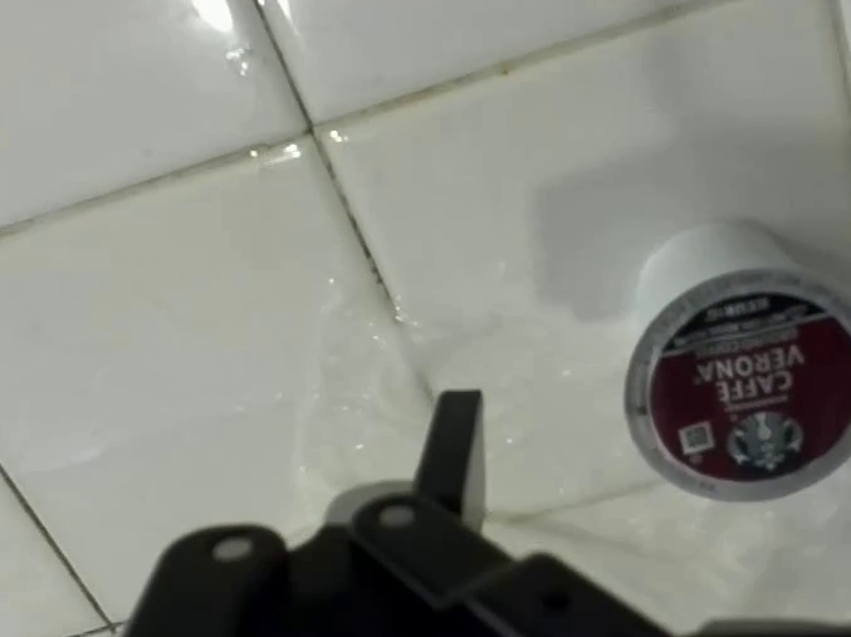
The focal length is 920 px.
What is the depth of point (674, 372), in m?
0.172
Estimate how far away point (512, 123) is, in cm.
19.5
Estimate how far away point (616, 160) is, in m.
0.199
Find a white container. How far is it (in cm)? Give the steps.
Position in the image: (757, 373)
Edge pixels: (655, 467), (816, 279)
Size in pixels = sqrt((816 - 655)^2 + (467 - 279)^2) = 248 px
True size ≈ 4.8 cm
Depth = focal length * true size / size in pixels = 920 * 4.8 / 248 = 17.8 cm
